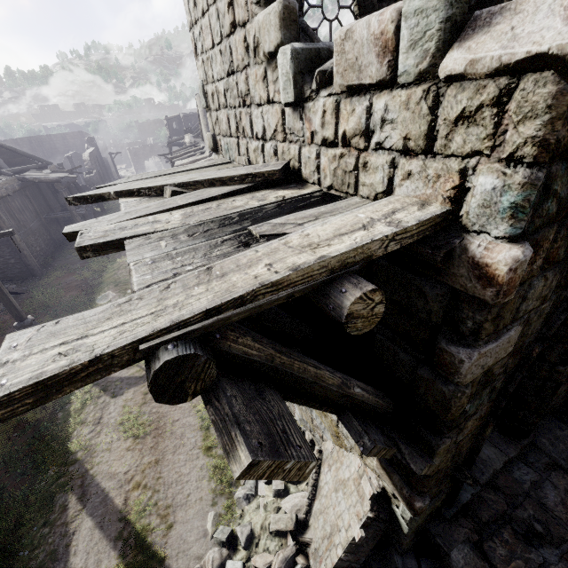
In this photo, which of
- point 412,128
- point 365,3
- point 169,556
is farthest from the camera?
point 365,3

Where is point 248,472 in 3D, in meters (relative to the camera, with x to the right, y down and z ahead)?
(-0.14, 0.73, 1.10)

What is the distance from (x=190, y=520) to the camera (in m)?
5.62

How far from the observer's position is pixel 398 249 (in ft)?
7.30

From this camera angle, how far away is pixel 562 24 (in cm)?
123

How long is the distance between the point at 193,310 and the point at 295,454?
2.66 ft

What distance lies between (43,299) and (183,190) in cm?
1580

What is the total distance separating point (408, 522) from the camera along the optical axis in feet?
12.3

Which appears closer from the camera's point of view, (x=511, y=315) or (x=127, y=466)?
(x=511, y=315)

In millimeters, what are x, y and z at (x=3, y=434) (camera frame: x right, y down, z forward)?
(-7918, 4254, 8031)

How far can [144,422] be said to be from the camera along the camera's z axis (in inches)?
306

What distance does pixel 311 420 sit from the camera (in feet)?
20.9

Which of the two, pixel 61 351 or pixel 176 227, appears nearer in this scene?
pixel 61 351

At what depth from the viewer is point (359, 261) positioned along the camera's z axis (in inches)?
66.1

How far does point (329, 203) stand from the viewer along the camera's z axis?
106 inches

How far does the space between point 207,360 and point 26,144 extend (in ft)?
230

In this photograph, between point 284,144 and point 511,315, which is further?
point 284,144

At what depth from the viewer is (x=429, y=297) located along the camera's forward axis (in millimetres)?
2219

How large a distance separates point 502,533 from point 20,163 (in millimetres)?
37699

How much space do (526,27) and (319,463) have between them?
639 centimetres

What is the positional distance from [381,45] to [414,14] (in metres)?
0.27

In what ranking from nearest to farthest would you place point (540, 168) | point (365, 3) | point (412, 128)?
point (540, 168)
point (412, 128)
point (365, 3)

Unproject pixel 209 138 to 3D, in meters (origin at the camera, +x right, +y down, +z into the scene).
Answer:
(-1.56, -3.03, 5.90)
